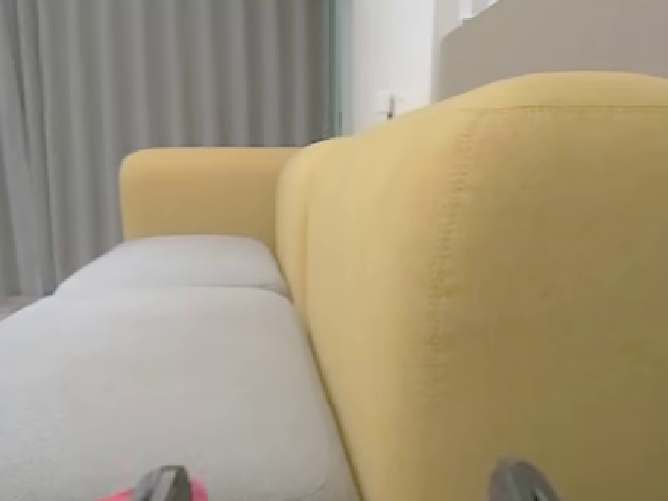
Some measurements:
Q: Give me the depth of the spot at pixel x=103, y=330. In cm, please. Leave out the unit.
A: 111.7
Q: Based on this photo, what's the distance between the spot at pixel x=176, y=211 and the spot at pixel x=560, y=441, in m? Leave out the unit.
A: 2.567
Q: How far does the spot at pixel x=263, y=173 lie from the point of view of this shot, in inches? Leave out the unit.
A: 115.8
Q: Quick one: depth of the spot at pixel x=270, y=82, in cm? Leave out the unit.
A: 382.5
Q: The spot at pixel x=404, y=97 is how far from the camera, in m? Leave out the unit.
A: 2.232
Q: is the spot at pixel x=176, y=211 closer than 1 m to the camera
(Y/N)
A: N
